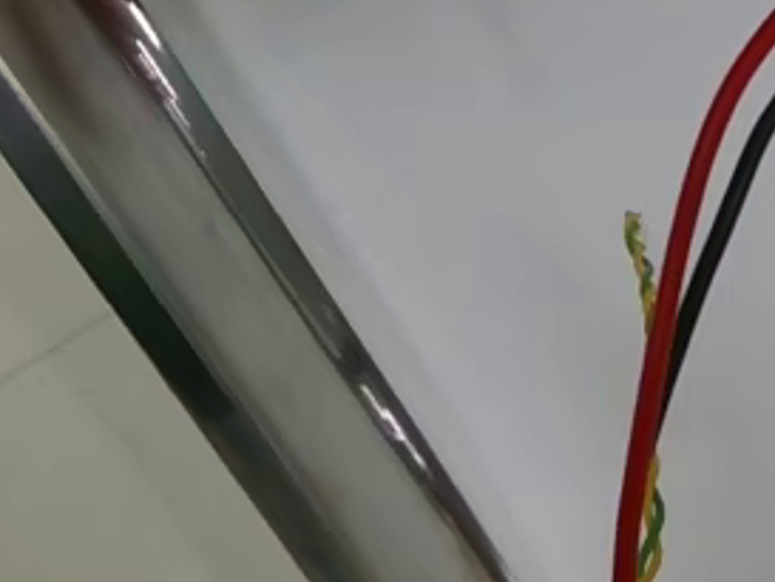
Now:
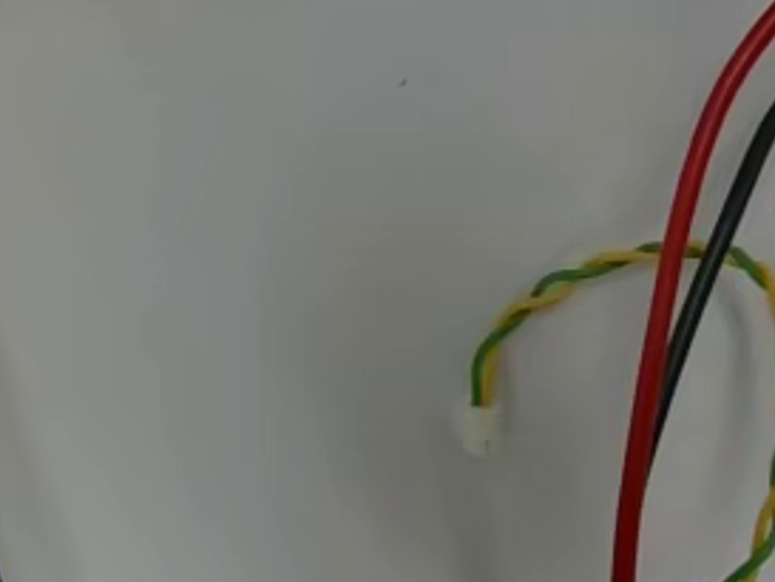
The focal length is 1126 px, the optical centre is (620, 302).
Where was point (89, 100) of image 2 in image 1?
[346, 84]
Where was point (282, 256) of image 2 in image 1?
[468, 133]
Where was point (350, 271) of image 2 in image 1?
[505, 128]
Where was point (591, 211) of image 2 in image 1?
[621, 49]
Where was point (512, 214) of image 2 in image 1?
[579, 66]
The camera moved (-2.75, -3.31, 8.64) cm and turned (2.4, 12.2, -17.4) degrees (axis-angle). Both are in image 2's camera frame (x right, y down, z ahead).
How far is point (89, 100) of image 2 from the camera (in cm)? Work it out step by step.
In image 1: (346, 84)
Lens distortion: small
Without the rotation = (346, 84) rotated by (-2.4, -12.2, 17.4) degrees = (160, 4)
Shift in y = 4 − 100 = -96 px
Pixels from centre = 4 − 302 = -298 px
Depth = (focal length × move down − pixels from centre × move ahead) / shift = (1126 × (-3.31) − (-298) × 8.64) / (-96) = (-3727.06 − (-2574.72)) / (-96) = -1152.34 / (-96) = 12.0 cm
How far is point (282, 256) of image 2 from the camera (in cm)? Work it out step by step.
In image 1: (468, 133)
Lens distortion: small
Without the rotation = (468, 133) rotated by (-2.4, -12.2, 17.4) degrees = (273, 97)
Shift in y = 97 − 256 = -159 px
Pixels from centre = 97 − 302 = -205 px
Depth = (focal length × move down − pixels from centre × move ahead) / shift = (1126 × (-3.31) − (-205) × 8.64) / (-159) = (-3727.06 − (-1771.2)) / (-159) = -1955.86 / (-159) = 12.3 cm
